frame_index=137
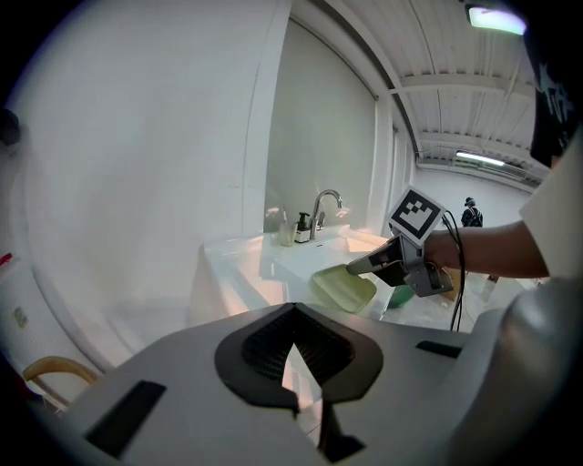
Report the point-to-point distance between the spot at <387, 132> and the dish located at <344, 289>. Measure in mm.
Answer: 2228mm
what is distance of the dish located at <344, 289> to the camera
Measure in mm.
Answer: 220mm
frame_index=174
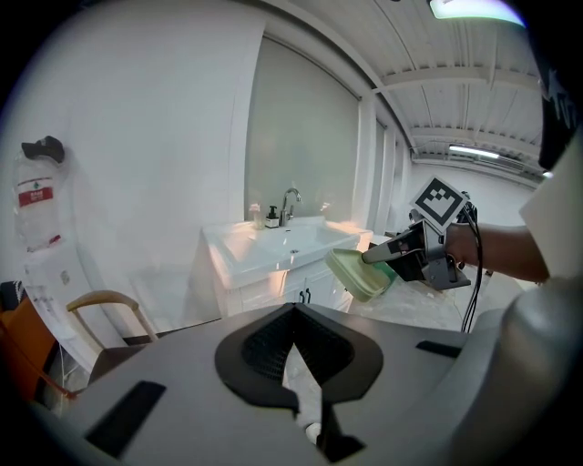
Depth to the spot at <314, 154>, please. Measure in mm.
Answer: 1245mm
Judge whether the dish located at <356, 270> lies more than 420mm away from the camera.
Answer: Nope
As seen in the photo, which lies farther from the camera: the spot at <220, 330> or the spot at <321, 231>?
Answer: The spot at <321, 231>
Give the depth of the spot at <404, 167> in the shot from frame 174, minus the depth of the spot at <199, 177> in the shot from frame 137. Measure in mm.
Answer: 2451mm
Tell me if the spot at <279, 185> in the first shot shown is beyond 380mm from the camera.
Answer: Yep
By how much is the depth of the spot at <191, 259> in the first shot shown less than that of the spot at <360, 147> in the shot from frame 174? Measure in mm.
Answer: 1266mm
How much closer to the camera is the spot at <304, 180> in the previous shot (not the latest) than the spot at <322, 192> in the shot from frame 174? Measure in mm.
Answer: 565mm
